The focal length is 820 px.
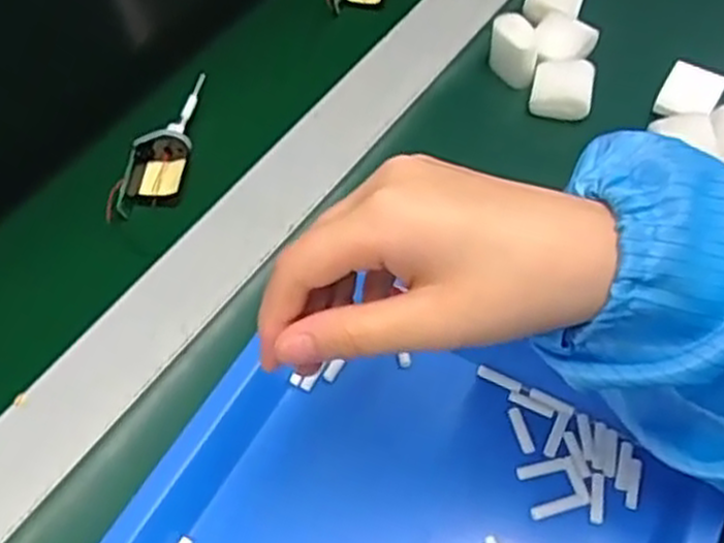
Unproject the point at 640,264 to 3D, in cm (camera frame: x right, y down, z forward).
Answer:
(9.0, -0.2, 26.0)

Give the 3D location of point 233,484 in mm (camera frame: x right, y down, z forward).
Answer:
(-59, 99, 381)

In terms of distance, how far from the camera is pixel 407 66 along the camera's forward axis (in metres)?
0.536

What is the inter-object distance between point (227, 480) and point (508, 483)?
13.1 cm

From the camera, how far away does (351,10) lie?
1.944 feet

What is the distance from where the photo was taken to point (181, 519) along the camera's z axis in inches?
14.72

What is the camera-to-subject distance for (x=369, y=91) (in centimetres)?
51.9

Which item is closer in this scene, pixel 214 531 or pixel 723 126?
pixel 214 531

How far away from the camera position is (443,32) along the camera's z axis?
55.9 centimetres

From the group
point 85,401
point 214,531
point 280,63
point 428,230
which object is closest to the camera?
point 428,230

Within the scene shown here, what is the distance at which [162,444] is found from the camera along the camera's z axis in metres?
0.398

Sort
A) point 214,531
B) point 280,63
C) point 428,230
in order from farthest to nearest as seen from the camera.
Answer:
point 280,63 > point 214,531 > point 428,230

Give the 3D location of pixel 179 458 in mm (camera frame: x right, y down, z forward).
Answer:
(-83, 85, 373)

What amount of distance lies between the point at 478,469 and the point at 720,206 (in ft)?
0.549

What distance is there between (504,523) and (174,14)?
1081mm

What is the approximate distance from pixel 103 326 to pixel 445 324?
0.229 meters

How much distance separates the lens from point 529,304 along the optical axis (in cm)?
26.4

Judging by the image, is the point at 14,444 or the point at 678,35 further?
the point at 678,35

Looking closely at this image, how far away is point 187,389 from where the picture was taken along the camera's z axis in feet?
1.357

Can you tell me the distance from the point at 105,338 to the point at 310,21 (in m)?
0.298

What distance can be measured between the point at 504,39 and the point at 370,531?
1.021 ft

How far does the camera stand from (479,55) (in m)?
0.535

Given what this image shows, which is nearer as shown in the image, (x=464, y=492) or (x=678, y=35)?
(x=464, y=492)
